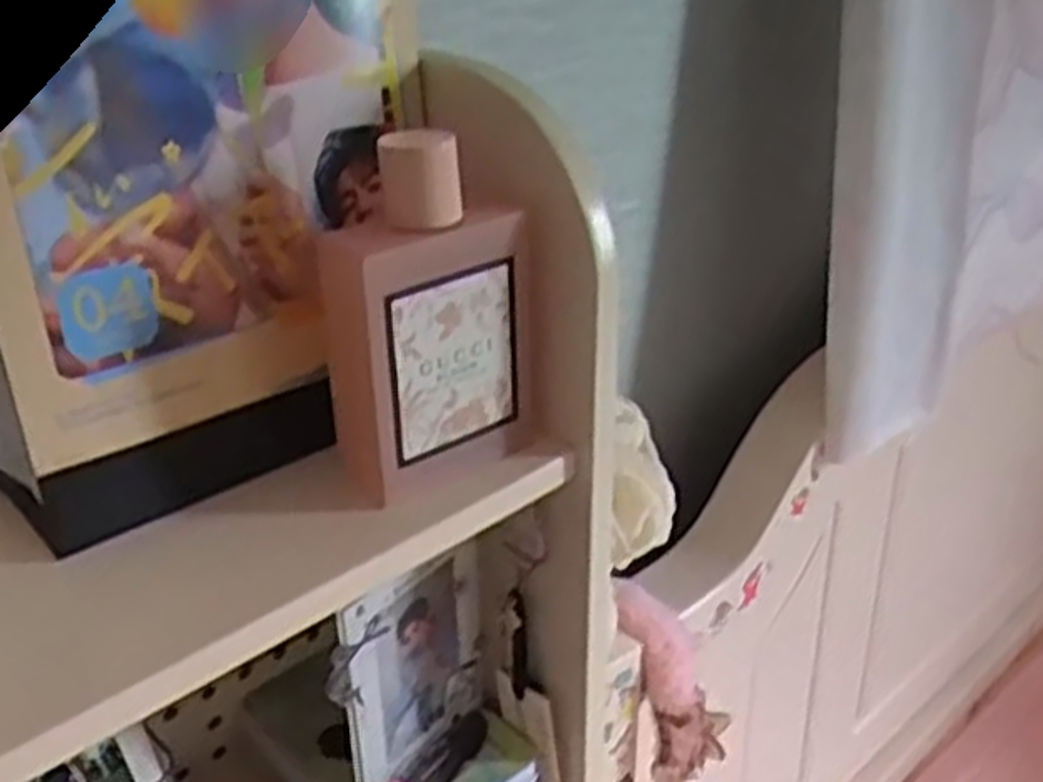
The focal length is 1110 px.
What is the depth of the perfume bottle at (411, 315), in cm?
39.9
